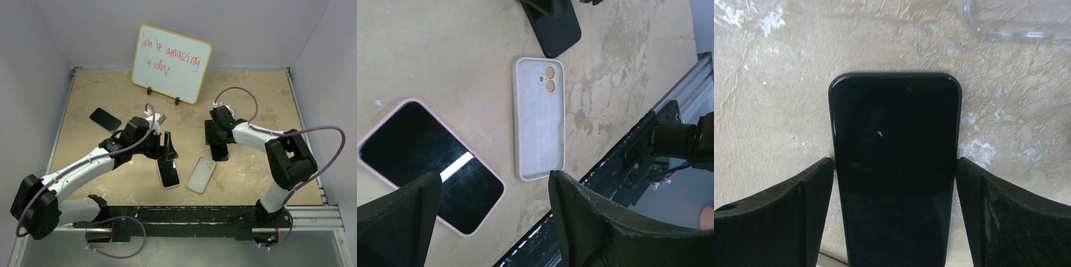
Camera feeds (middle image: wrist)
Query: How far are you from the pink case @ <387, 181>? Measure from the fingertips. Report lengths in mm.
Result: Distance is 119mm.
